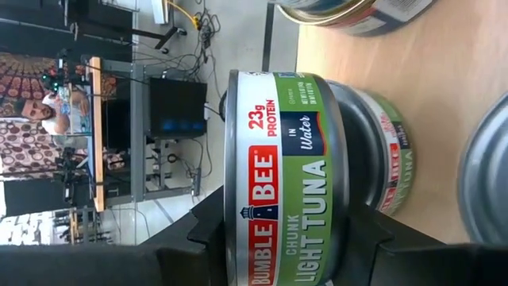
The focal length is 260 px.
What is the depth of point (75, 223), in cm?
407.9
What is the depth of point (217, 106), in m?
2.05
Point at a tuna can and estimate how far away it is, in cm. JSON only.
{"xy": [286, 183], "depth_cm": 7.0}
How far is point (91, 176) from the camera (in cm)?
202.1
